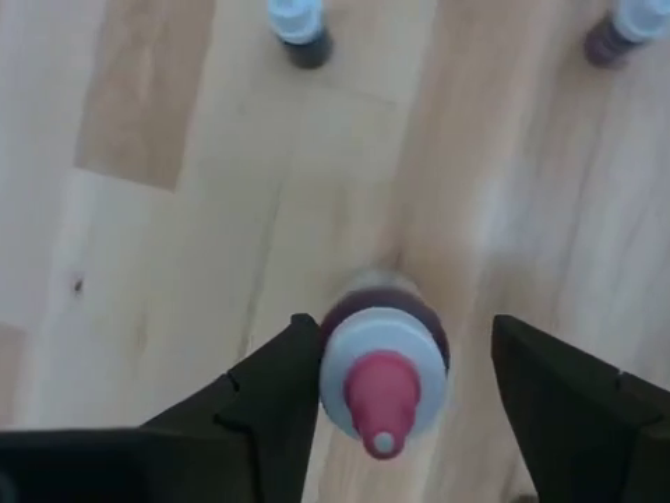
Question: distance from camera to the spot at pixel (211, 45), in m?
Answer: 0.190 m

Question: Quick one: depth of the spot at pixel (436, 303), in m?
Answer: 0.184 m

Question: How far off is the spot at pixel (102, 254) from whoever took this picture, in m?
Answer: 0.198 m

